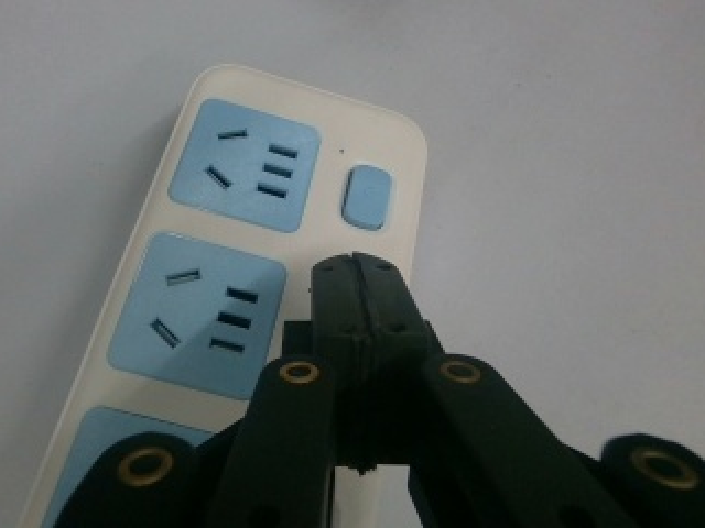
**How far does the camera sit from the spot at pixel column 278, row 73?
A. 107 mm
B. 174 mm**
B

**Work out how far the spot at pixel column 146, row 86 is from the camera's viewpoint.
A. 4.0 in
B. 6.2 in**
B

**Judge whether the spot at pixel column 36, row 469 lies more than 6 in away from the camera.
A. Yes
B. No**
B

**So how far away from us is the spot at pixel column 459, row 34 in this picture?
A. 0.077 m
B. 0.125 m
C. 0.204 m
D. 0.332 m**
C

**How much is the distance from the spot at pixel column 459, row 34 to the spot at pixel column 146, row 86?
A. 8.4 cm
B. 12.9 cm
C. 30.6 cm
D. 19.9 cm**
B

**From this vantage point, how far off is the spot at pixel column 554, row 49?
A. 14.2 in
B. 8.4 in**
B

